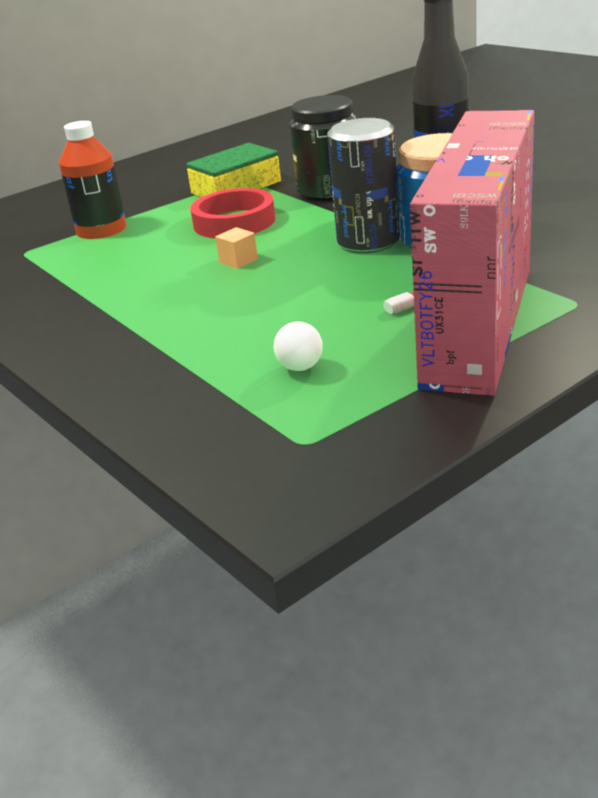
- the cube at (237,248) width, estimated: 1.6 inches
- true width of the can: 2.5 inches
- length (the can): 5.2 inches
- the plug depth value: 32.4 inches
